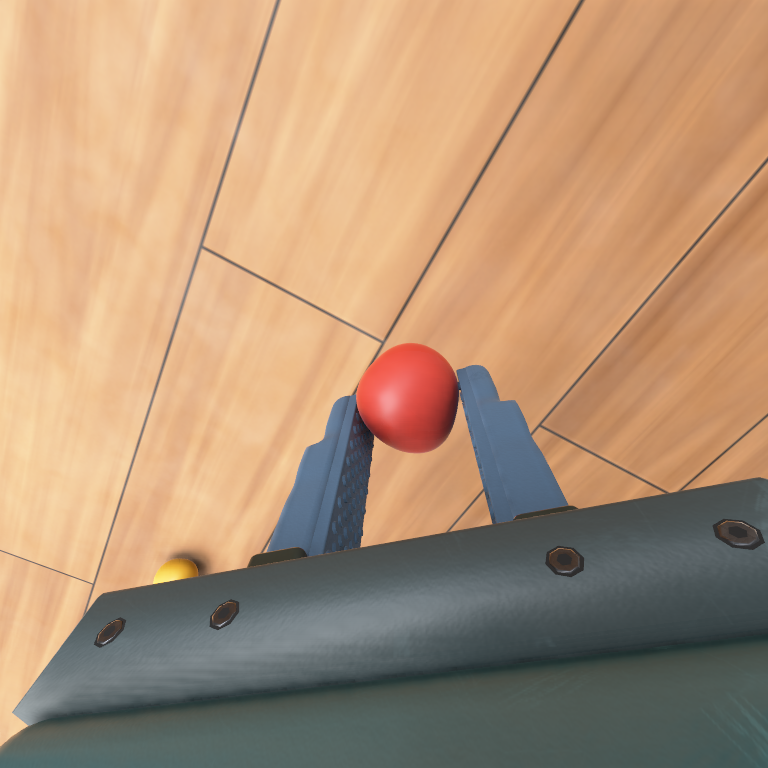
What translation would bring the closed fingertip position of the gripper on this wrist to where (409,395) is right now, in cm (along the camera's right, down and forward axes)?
(-0.3, -0.4, -2.8)

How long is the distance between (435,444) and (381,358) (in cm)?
3.3

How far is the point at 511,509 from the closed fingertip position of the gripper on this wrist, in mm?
75

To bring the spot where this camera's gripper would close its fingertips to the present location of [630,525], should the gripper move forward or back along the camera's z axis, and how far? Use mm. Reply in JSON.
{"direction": "back", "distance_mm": 97}

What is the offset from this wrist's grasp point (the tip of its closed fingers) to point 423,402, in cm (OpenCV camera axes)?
(0.1, -0.2, -2.7)

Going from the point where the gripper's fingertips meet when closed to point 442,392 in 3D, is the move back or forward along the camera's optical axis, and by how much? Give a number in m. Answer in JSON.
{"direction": "back", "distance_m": 0.024}

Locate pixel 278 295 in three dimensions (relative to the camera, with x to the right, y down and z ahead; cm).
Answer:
(-6.9, -5.8, 26.6)

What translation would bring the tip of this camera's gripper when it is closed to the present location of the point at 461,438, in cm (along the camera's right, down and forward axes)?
(4.8, 3.4, 15.5)

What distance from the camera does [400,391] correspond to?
0.407ft

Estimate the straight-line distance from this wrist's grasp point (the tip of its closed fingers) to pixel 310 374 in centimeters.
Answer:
15.3

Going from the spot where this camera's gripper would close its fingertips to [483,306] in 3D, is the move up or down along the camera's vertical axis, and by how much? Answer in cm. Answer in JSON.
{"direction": "up", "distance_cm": 5.8}

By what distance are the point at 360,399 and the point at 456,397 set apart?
3.2 centimetres

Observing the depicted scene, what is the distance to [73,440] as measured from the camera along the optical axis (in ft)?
1.076

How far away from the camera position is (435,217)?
0.788 feet

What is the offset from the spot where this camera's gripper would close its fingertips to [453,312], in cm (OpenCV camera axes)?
(3.4, -5.4, 11.3)

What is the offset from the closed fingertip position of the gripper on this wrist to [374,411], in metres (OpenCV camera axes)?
(-0.014, 0.001, -0.026)

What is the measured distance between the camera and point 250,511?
35.2cm

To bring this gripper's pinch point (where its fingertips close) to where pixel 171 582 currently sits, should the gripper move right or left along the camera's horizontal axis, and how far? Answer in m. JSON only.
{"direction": "left", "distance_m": 0.049}

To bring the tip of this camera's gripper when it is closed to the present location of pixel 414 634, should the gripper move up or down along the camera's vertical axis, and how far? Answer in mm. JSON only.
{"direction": "down", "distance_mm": 24}

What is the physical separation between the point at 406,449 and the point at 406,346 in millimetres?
34
